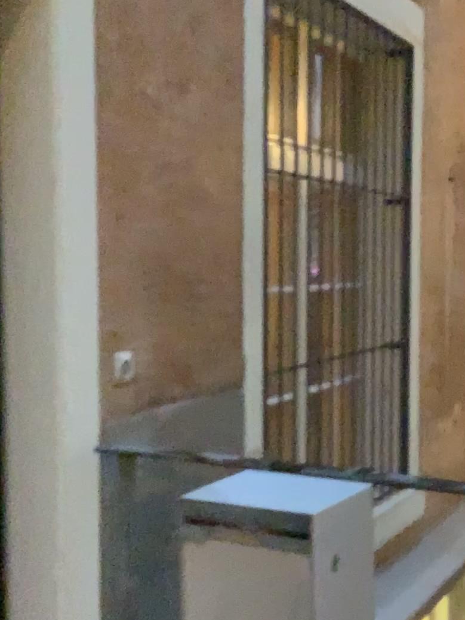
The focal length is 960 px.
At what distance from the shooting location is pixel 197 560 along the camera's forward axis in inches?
76.8

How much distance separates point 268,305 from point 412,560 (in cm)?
171

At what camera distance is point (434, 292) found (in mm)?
4834

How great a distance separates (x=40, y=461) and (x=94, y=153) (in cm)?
78

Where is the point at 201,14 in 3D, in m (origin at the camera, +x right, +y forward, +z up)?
(-0.09, 2.85, 0.87)

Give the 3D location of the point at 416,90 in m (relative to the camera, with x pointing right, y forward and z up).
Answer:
(0.88, 4.56, 1.05)

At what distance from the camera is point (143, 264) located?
2.63 metres

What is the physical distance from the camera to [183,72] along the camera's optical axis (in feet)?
9.10

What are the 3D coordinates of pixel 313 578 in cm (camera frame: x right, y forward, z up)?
(15, 182, -51)

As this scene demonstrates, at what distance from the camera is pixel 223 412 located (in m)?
3.04

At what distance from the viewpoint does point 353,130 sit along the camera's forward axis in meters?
3.92

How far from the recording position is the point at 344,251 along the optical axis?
386 centimetres

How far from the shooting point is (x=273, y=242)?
130 inches

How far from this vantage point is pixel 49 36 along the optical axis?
91.0 inches

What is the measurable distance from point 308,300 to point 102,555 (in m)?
1.41
